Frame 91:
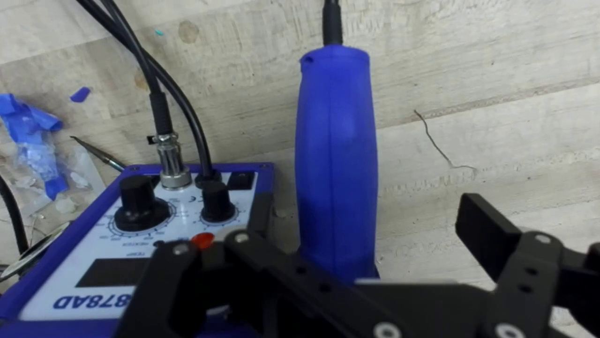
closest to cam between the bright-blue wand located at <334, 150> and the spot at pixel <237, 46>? the bright-blue wand located at <334, 150>
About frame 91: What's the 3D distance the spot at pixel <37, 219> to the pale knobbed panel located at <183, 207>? 5.9 in or so.
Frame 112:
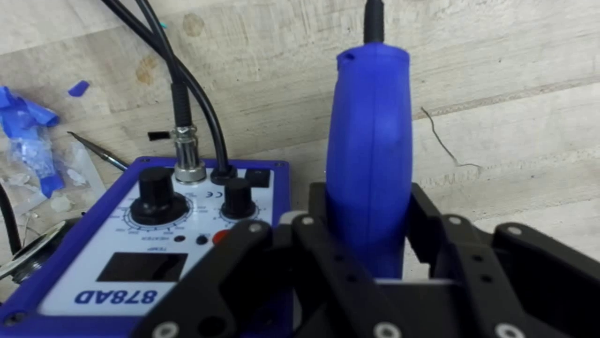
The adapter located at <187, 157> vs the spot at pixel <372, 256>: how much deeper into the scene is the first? I'd say 1.8 in.
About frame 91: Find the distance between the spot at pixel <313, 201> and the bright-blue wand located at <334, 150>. Straight line: 1.0 in.
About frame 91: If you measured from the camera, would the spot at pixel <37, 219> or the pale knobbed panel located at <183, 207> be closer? Looks like the pale knobbed panel located at <183, 207>.
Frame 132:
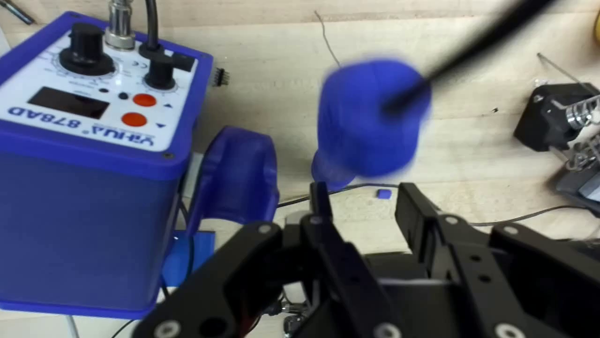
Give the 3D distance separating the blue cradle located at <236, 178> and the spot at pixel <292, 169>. The distance is about 5.2 in.
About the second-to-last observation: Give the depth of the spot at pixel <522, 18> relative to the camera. It's about 7.9 in away.
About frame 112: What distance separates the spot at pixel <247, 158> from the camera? I'd estimate 9.3 in.
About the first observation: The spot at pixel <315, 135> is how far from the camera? The depth is 5.5 in.
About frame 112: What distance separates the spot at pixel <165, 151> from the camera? I'd say 9.1 in.
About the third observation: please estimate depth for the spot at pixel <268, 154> Estimated at 9.1 in.
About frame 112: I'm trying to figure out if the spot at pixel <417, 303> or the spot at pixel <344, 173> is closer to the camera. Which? Looks like the spot at pixel <417, 303>.
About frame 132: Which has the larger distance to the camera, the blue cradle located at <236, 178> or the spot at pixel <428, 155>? The spot at pixel <428, 155> sits farther back.
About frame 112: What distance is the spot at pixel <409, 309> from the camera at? 3.4 in, roughly.
